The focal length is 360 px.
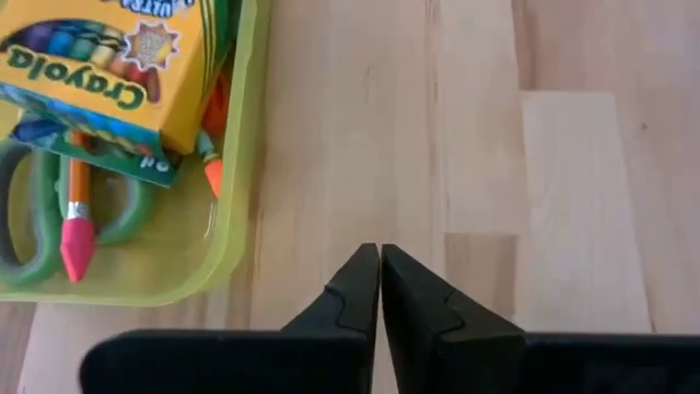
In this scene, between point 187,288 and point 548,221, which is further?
point 548,221

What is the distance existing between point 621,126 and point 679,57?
0.047 metres

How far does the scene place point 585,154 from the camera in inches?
6.39

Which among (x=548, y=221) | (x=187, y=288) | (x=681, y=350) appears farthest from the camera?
(x=548, y=221)

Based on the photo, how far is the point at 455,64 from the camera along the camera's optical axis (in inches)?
6.85

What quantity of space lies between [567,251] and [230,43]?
0.594 feet

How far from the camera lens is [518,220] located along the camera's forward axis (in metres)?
0.158

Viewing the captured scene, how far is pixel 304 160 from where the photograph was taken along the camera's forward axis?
16.7cm

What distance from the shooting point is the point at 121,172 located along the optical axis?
6.12 inches

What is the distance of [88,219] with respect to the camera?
0.146 m

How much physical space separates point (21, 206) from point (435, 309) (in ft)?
0.658

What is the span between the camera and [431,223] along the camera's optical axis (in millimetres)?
159

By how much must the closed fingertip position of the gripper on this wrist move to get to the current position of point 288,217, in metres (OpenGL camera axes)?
(-0.039, 0.011, -0.051)

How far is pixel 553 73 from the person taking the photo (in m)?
0.171

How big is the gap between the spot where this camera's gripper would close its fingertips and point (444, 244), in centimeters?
5.7

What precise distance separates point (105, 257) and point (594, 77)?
243 mm

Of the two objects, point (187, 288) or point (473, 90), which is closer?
point (187, 288)

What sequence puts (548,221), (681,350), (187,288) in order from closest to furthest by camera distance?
1. (681,350)
2. (187,288)
3. (548,221)

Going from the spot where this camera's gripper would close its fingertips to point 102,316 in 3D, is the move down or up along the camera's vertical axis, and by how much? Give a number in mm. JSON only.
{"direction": "down", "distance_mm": 33}

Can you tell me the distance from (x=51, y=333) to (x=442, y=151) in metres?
0.195

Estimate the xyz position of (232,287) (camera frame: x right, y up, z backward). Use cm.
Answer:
(-5.3, -3.8, -15.5)

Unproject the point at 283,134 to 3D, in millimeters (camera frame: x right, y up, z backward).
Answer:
(-33, 32, -170)

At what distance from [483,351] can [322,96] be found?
0.151m

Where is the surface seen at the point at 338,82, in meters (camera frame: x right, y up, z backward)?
(-0.007, 0.058, -0.175)

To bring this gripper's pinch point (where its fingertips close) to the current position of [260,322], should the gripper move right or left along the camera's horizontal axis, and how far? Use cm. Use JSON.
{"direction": "left", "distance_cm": 4.9}

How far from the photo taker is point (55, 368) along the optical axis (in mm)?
154
